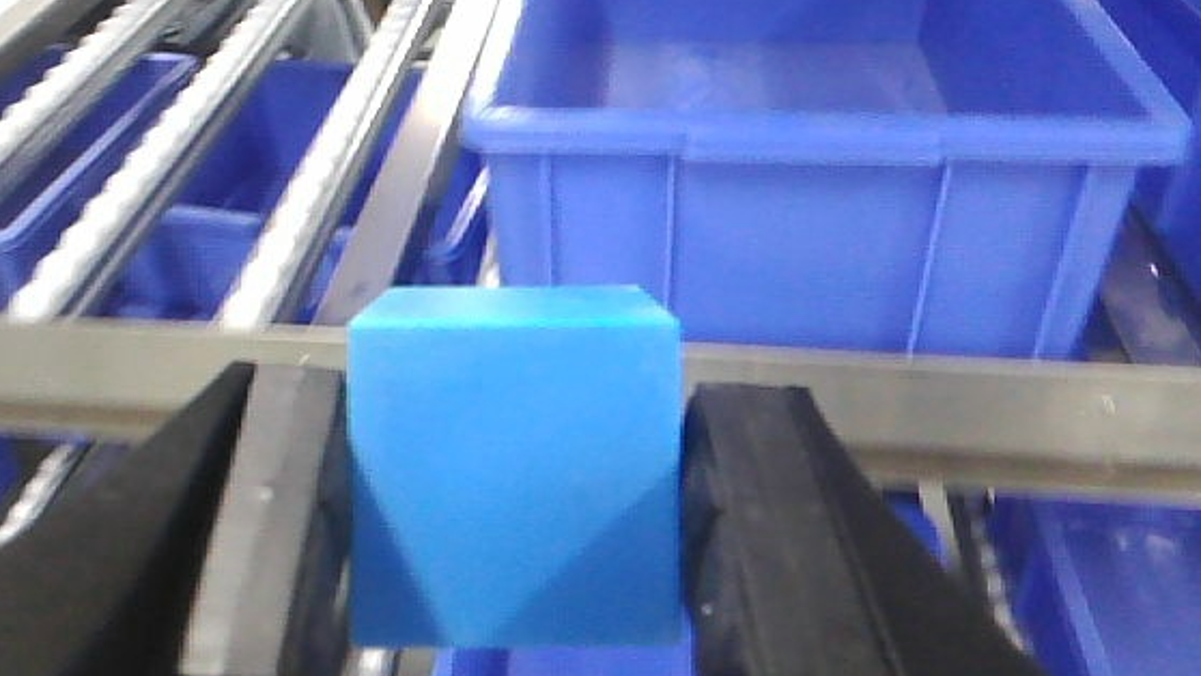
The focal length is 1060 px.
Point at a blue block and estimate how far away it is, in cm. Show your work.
Pixel: (511, 435)
Edge pixels: (515, 289), (515, 646)
Apparent size = 646 - 289 = 357 px
Physical size ≈ 3.9 cm
Distance from the camera = focal length × physical size / apparent size = 1060 × 3.9 / 357 = 11.6 cm
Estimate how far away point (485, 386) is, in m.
0.107
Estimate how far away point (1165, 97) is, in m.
0.536
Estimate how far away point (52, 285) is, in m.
0.725
